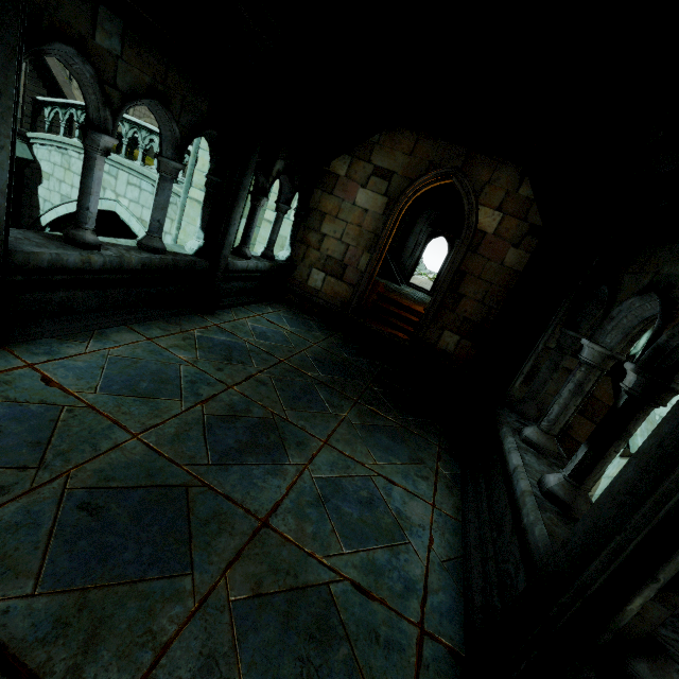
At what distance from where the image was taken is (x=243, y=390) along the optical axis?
4.31m

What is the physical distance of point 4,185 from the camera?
111 inches

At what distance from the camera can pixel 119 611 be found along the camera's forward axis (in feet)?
6.14

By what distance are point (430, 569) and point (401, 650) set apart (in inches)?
30.8

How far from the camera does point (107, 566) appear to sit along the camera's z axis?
204 cm

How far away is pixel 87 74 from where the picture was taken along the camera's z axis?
3.24 metres

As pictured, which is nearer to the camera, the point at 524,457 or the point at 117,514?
the point at 117,514

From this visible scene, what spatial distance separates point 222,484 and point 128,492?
0.69m

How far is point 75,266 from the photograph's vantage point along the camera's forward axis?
3.70 meters

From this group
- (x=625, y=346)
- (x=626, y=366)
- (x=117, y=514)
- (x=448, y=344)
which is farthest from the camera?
(x=448, y=344)

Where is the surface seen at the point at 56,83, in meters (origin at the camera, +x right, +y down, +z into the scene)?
(-11.55, -10.47, 13.87)

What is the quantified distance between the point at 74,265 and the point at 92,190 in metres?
0.86

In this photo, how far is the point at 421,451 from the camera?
4.64 metres

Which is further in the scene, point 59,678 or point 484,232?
point 484,232

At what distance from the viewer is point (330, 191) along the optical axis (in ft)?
27.2

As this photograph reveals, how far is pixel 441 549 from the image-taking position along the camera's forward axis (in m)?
3.18

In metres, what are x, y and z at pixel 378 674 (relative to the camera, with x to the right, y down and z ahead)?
(0.24, 2.04, 2.07)

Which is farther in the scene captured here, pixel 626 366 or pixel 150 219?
pixel 150 219

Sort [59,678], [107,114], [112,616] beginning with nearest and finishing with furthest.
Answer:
1. [59,678]
2. [112,616]
3. [107,114]

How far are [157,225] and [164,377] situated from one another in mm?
2233

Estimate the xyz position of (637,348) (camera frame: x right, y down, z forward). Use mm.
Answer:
(5571, 169, 6355)

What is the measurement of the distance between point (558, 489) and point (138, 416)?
12.3 ft

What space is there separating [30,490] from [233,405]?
190cm
